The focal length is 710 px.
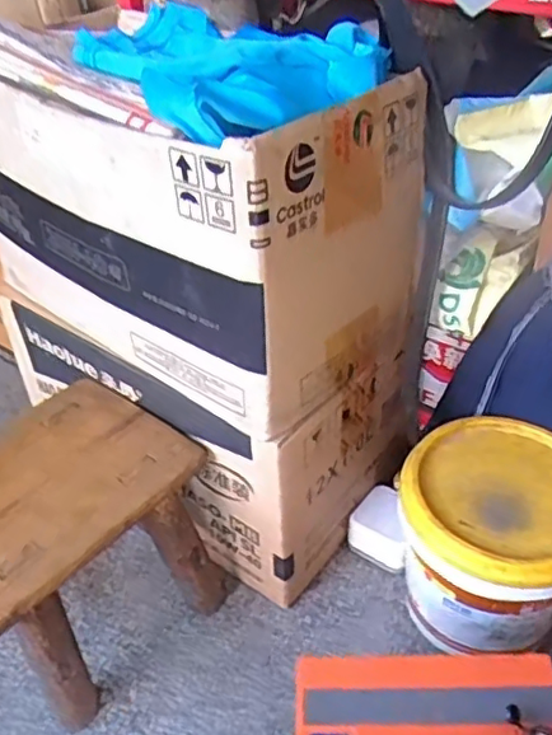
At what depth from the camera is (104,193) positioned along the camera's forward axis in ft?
1.766

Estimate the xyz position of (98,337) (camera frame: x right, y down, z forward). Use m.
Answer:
(-0.169, -0.028, 0.678)

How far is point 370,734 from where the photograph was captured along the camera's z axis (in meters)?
0.468

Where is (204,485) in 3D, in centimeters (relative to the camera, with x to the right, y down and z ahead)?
(-7.0, 11.5, 69.5)

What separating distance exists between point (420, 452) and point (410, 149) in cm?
26.7

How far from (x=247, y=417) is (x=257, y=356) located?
2.52 inches

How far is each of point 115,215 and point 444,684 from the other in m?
0.417

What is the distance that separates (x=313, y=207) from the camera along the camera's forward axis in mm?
495

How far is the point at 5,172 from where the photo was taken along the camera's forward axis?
25.71 inches

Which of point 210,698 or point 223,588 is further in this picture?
point 223,588

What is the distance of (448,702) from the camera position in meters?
0.481

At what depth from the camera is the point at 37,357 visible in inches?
31.29

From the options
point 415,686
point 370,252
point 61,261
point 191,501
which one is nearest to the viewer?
point 415,686

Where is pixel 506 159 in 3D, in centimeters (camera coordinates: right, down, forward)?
(19.1, -17.2, 58.8)

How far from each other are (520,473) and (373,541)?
0.185m

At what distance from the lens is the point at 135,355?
0.643m

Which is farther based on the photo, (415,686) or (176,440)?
(176,440)

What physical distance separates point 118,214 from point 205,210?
0.098 m

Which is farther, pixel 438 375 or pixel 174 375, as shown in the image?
pixel 438 375

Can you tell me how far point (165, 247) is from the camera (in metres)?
0.526

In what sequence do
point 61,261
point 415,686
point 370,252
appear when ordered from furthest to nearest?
1. point 61,261
2. point 370,252
3. point 415,686

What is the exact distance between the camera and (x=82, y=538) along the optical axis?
57.0 cm

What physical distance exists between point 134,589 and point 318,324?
382 mm
